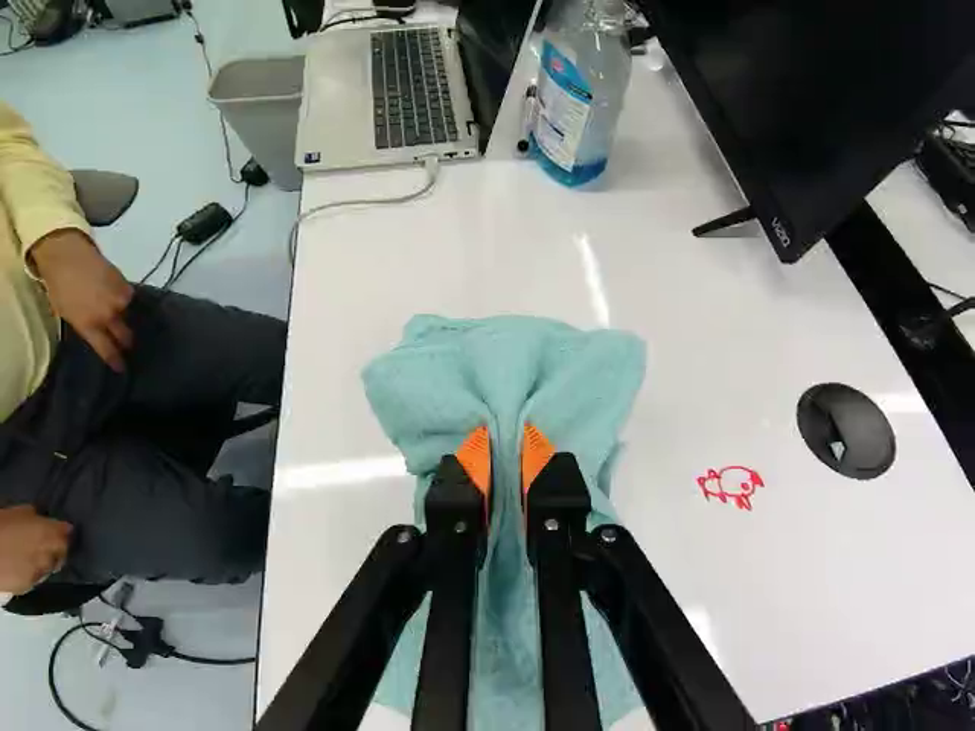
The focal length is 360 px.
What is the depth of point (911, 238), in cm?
41.5
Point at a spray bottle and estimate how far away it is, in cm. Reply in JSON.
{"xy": [578, 92], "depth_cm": 35.3}
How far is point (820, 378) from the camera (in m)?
0.345
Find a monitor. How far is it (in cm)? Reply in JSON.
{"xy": [806, 108], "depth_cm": 30.3}
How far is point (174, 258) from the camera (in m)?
1.363
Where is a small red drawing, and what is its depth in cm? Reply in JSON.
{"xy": [732, 488], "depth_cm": 30.1}
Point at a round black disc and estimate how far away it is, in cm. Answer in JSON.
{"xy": [844, 431], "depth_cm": 32.2}
